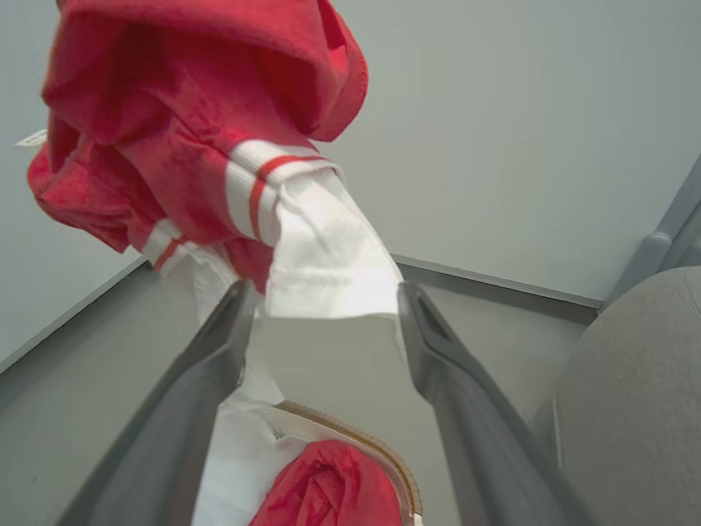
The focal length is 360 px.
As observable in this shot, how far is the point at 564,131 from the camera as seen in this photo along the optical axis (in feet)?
1.750

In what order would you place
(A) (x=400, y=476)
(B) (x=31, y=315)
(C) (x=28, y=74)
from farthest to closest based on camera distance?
(B) (x=31, y=315) → (C) (x=28, y=74) → (A) (x=400, y=476)

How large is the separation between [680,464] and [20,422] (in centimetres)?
78.0

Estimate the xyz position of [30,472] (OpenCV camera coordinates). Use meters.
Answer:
(-0.442, 0.292, 0.434)

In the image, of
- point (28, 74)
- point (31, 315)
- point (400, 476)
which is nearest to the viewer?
point (400, 476)

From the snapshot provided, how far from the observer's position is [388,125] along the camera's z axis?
603 mm

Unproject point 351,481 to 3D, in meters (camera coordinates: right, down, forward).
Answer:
(0.001, 0.202, 0.331)

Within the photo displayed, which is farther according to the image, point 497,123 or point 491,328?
point 491,328

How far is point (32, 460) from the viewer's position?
0.448 metres

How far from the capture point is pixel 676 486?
0.801 ft

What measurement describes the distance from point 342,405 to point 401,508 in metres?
0.225

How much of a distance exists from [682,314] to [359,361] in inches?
16.12

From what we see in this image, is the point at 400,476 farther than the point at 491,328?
No

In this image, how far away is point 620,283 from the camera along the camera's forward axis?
24.36 inches

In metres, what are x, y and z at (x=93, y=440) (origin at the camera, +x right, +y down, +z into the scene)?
(-0.374, 0.261, 0.477)

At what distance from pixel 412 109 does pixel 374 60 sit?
0.319ft

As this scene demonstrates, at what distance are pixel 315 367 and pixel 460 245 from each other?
34.4 centimetres

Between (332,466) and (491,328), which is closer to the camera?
(332,466)

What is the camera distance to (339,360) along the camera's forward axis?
0.606 metres

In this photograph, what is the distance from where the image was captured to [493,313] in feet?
2.314

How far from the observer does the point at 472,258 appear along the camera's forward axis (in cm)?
68.9

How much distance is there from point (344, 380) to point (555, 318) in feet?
1.375

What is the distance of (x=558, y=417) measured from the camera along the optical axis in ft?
1.443
